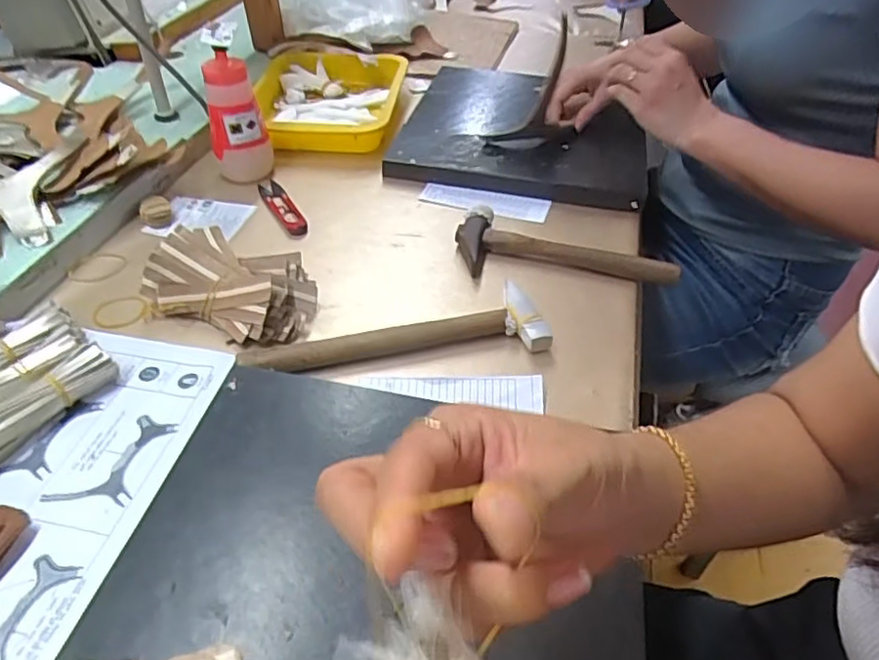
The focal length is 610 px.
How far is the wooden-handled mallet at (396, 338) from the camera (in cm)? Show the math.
Endpoints: (237, 356), (551, 330)
Real size ≈ 26.4 cm
Size in the image = sqrt((551 - 237)^2 + (356 - 330)^2) = 315 px
Distance from the camera = focal length * real size / size in the image = 610 * 26.4 / 315 = 51.1 cm
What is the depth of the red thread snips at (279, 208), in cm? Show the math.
Endpoints: (263, 181), (304, 236)
Real size ≈ 7.4 cm
Size in the image = sqrt((304 - 263)^2 + (236 - 181)^2) = 69 px
Distance from the camera = focal length * real size / size in the image = 610 * 7.4 / 69 = 65.4 cm
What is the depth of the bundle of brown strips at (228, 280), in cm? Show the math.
Endpoints: (146, 261), (316, 314)
Real size ≈ 15.4 cm
Size in the image = sqrt((316 - 146)^2 + (314 - 261)^2) = 178 px
Distance from the camera = focal length * real size / size in the image = 610 * 15.4 / 178 = 52.8 cm
